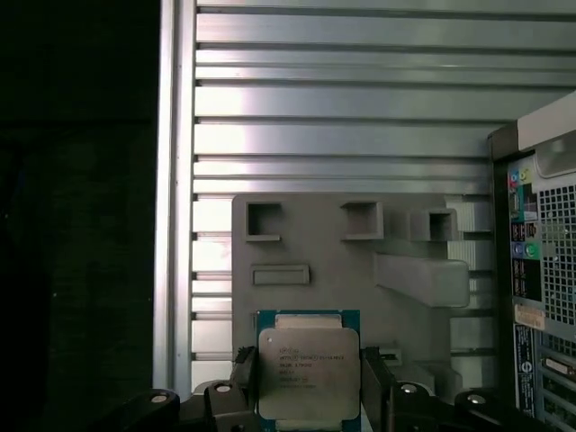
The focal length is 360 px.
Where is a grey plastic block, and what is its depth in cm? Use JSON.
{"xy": [436, 283], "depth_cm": 21.8}
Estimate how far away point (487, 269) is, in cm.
36.7
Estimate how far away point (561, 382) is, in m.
0.311
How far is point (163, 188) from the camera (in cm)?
35.9
